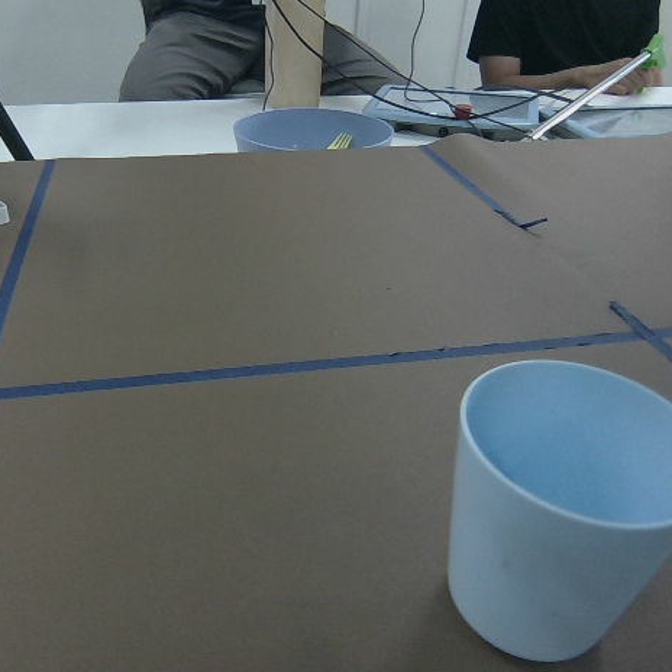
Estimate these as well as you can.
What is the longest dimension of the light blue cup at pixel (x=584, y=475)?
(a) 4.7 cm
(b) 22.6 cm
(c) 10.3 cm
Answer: c
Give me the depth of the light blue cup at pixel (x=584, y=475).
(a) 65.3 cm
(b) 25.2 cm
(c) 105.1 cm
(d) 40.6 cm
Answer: b
